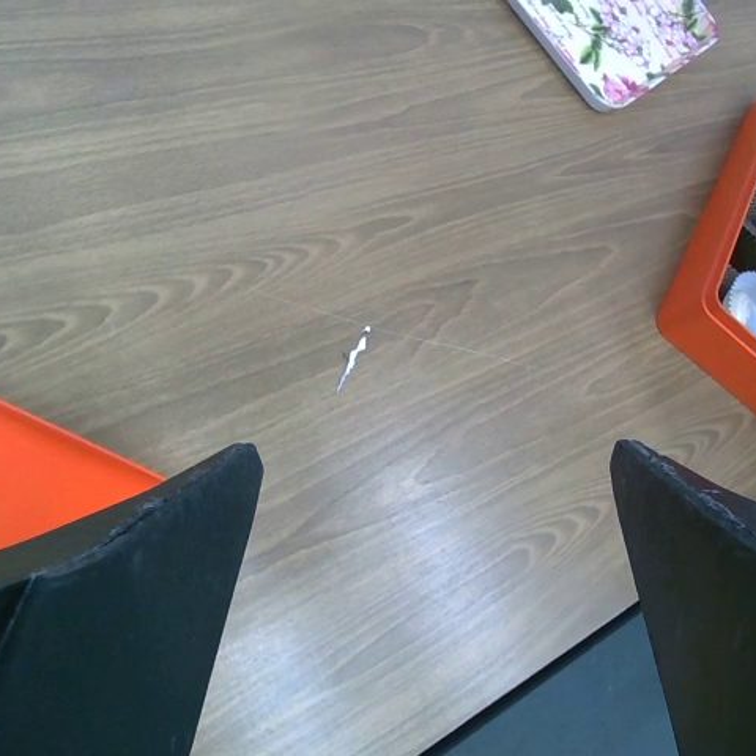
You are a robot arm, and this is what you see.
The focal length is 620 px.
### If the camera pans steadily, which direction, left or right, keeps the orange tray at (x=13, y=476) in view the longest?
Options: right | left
left

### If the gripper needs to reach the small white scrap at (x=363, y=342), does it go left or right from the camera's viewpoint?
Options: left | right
left

